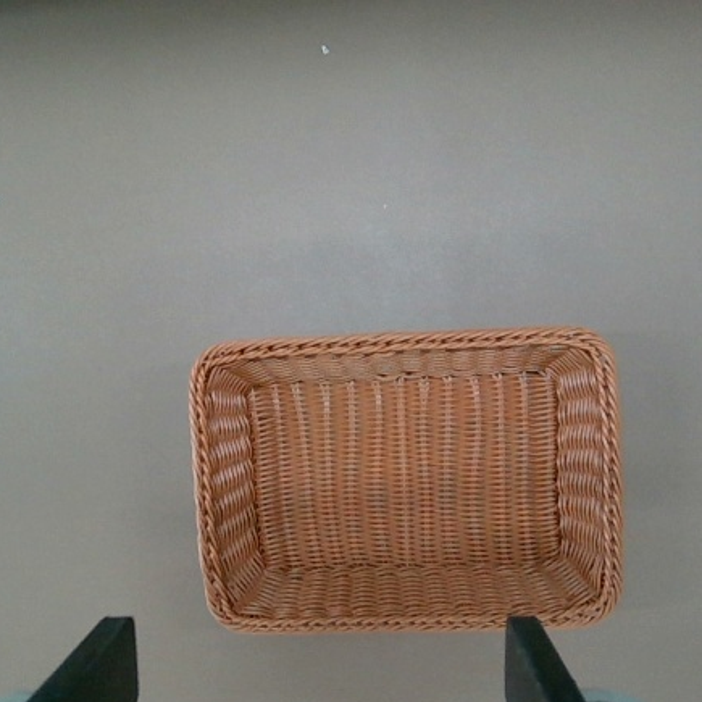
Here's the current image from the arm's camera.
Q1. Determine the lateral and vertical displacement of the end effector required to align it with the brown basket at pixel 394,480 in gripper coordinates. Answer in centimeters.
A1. 3.9 centimeters to the right, 5.1 centimeters down.

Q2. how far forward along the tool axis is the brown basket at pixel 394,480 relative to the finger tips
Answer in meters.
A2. 0.402 meters.

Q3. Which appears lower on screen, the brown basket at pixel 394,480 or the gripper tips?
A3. The gripper tips.

